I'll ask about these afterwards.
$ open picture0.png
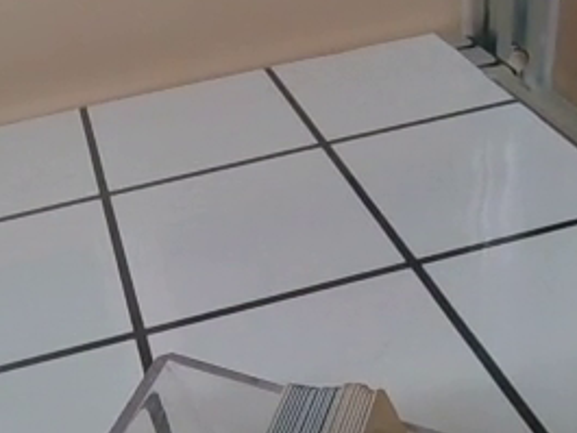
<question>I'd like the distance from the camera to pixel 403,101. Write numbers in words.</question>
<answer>Forty-two centimetres.</answer>
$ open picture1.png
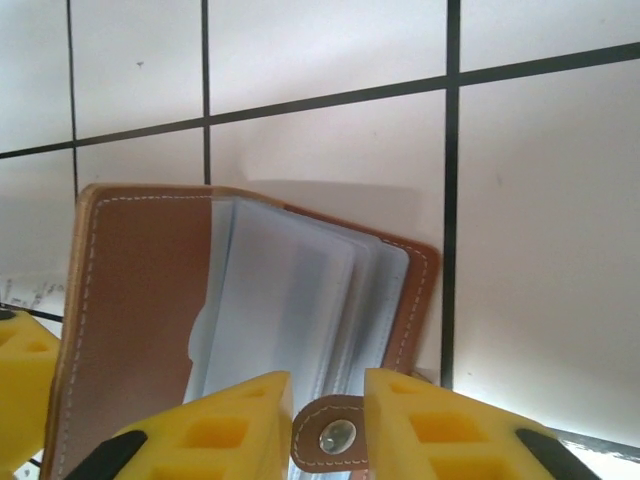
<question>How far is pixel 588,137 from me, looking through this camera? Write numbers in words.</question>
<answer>Ten centimetres.</answer>
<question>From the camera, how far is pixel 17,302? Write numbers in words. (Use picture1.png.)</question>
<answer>Twenty-six centimetres.</answer>
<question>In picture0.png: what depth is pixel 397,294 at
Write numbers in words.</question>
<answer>Thirty centimetres.</answer>
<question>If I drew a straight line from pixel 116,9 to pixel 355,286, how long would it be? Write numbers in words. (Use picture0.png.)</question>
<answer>Twenty-four centimetres.</answer>
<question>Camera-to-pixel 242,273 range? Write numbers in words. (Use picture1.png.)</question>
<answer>Fourteen centimetres.</answer>
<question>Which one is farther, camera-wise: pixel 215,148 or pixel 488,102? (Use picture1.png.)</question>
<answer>Pixel 215,148.</answer>
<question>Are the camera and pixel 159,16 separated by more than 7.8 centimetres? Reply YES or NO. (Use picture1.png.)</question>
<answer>YES.</answer>
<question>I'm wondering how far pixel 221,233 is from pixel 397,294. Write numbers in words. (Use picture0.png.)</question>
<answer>Eight centimetres.</answer>
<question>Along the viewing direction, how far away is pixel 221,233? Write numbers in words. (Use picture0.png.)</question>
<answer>Thirty-four centimetres.</answer>
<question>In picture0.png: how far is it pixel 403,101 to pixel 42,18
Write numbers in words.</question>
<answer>Nineteen centimetres.</answer>
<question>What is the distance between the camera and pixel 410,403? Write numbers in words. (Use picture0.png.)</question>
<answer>Twenty-five centimetres.</answer>
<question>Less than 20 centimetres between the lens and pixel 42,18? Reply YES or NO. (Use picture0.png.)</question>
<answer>NO.</answer>
